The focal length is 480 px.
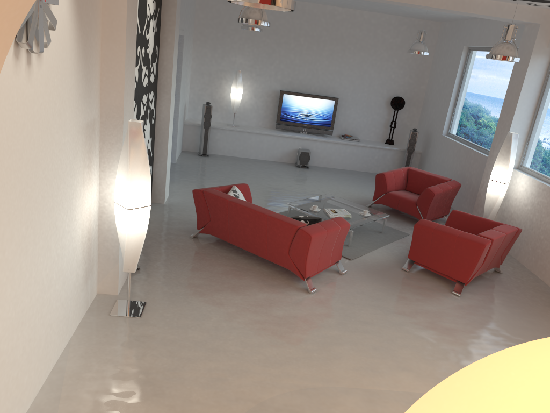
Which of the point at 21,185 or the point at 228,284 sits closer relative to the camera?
the point at 21,185

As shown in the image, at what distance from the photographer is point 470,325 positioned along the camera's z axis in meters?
5.05

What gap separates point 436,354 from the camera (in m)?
4.46

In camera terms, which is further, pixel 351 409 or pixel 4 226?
pixel 351 409

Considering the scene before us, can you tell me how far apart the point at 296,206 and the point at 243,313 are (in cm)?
276

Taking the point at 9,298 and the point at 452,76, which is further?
the point at 452,76

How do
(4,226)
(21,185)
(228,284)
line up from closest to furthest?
(4,226), (21,185), (228,284)

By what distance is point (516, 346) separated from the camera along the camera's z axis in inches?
63.8

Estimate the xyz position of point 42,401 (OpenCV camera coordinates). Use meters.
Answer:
(-1.60, 1.34, 3.28)

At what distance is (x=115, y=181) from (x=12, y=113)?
5.95 ft

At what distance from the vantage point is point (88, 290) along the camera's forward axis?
14.3ft

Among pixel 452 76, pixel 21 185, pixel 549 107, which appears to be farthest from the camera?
pixel 452 76

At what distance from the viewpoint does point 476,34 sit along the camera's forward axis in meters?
9.08

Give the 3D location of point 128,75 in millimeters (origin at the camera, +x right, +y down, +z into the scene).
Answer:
(-1278, -1147, 4159)

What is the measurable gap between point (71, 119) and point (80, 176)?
536mm

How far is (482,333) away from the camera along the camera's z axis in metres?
4.94

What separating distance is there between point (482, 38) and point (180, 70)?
5684mm

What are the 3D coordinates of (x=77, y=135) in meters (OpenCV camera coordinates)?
(-1.49, -0.54, 3.60)

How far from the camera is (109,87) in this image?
13.3ft

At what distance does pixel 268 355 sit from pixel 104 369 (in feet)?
4.37

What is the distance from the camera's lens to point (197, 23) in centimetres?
1052

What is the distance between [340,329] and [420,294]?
142 centimetres

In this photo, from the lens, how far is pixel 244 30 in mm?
10618
